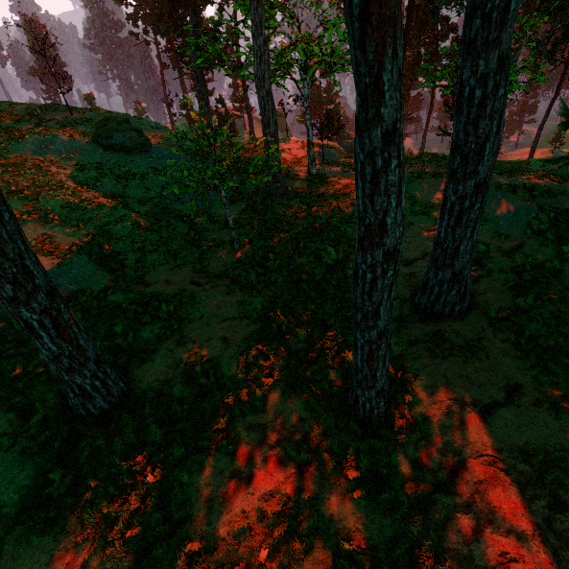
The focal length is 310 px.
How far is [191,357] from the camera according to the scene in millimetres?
7965

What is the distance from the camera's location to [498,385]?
20.0 feet

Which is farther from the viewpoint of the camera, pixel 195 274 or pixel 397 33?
pixel 195 274

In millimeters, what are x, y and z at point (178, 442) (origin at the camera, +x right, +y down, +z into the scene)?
(-2037, 3063, 5932)

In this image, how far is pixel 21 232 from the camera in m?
4.85

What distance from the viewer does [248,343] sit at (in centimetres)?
825

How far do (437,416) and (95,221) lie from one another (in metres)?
14.3

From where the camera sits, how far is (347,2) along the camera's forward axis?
104 inches

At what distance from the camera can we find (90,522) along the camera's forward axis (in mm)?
4988

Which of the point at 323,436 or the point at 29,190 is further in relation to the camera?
the point at 29,190

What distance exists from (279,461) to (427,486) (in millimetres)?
2441

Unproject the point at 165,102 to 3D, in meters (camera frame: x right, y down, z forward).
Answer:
(-23.23, -35.61, 60.60)

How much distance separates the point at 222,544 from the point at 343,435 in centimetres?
259

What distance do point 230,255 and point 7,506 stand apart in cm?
949

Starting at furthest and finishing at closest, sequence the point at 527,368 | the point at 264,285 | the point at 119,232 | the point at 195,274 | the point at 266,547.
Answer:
the point at 119,232 → the point at 195,274 → the point at 264,285 → the point at 527,368 → the point at 266,547

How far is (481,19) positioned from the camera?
16.7 ft

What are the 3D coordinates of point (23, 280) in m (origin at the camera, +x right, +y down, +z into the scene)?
(-4.12, -0.06, 4.90)

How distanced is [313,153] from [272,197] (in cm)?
626

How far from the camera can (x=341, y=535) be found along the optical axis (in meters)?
4.34

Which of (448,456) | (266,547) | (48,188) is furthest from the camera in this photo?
(48,188)

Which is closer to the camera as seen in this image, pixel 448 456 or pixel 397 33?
pixel 397 33

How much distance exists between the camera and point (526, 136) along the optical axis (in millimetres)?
76564

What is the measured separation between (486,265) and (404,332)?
4315 millimetres
